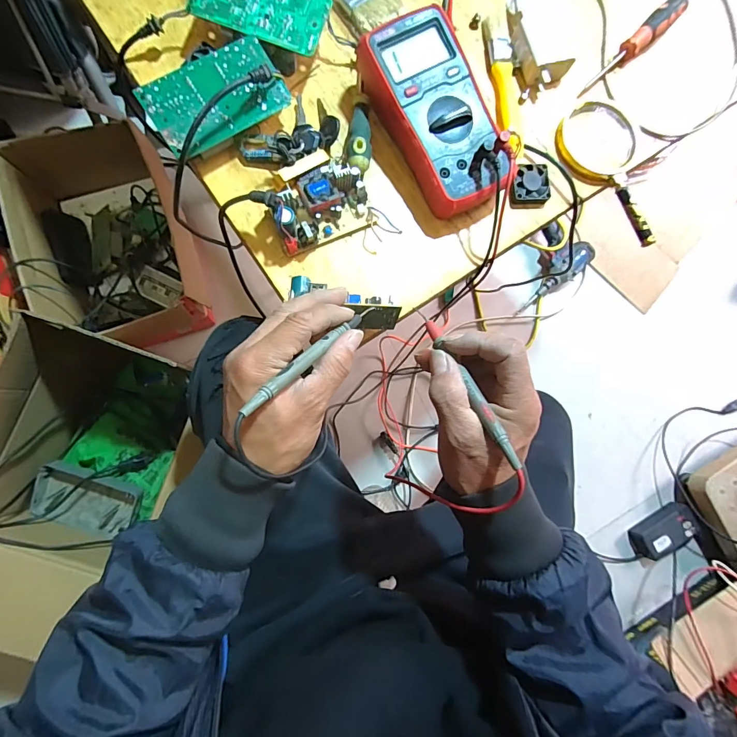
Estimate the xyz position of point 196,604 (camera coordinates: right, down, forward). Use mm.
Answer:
(-108, 148, 252)

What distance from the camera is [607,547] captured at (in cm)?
94.7

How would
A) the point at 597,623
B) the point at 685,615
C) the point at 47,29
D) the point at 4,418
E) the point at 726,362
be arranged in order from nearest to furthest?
the point at 597,623 < the point at 4,418 < the point at 47,29 < the point at 685,615 < the point at 726,362

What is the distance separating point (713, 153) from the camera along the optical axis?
1087 millimetres

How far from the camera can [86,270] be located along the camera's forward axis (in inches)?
33.55

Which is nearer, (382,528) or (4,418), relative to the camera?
(382,528)

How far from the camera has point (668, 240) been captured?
1.053m

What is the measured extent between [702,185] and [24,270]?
156.5 cm

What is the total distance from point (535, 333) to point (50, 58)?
1064 mm

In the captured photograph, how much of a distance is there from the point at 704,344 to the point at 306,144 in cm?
114.7

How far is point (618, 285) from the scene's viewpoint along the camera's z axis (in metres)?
1.030

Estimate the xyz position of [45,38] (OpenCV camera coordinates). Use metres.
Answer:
(-0.499, -0.511, 0.620)

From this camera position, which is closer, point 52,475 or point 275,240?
point 275,240

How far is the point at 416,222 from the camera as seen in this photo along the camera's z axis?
41.0 centimetres

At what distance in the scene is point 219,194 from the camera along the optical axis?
0.388 meters

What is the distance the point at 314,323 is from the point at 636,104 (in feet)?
1.566

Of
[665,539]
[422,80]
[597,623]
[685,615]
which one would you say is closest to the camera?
[597,623]

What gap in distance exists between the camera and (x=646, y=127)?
460 millimetres

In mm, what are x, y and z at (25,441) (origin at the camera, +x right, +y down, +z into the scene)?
(-516, 109, 604)

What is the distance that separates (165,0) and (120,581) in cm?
53.6

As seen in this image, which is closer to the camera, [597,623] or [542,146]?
[597,623]

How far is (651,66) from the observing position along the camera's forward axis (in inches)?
18.68

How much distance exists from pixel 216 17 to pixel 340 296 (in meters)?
0.302
